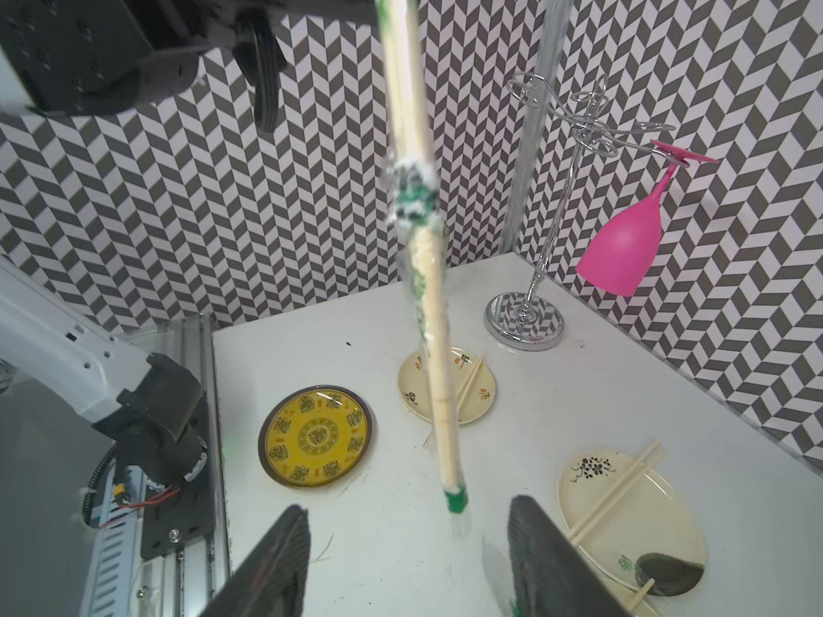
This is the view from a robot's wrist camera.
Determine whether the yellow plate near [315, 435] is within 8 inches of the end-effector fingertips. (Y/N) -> N
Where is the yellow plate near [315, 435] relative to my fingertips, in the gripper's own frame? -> left by 4.0 inches, down by 10.4 inches, forward by 12.1 inches
